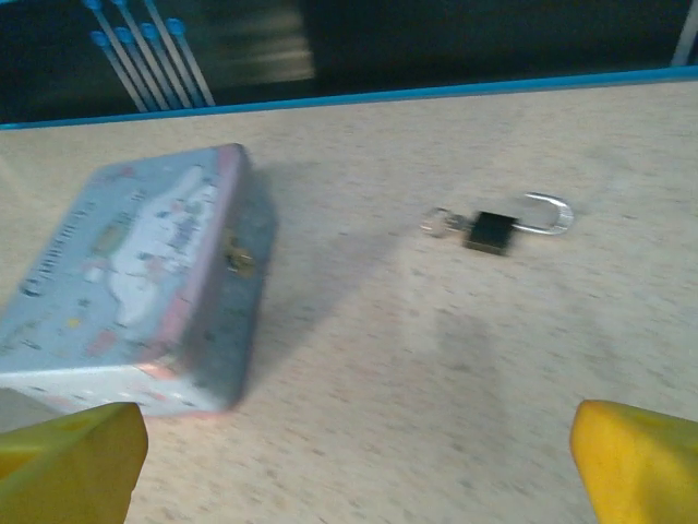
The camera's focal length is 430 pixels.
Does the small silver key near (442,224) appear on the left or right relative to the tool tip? right
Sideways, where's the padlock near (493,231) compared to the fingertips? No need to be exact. right: 9 cm
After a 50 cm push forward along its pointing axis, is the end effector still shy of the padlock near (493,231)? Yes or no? no
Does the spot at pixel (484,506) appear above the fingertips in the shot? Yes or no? no
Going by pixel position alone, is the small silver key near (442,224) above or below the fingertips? above
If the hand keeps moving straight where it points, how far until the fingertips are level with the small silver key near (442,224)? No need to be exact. about 23 cm
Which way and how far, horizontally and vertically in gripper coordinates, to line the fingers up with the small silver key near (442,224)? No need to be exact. right: 7 cm and down: 4 cm
